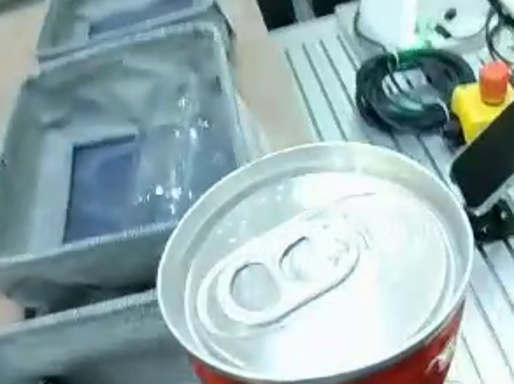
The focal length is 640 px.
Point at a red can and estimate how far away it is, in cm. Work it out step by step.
Location: (314, 276)
Edge pixels: (204, 383), (463, 211)
Apparent span = √((463 − 204)² + (383 − 211)²) = 311 px
Actual span ≈ 4.8 cm
Distance from the camera = focal length × actual span ÷ apparent span = 640 × 4.8 ÷ 311 = 9.9 cm
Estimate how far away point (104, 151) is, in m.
0.68
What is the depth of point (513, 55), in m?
0.84
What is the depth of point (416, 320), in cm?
8.7
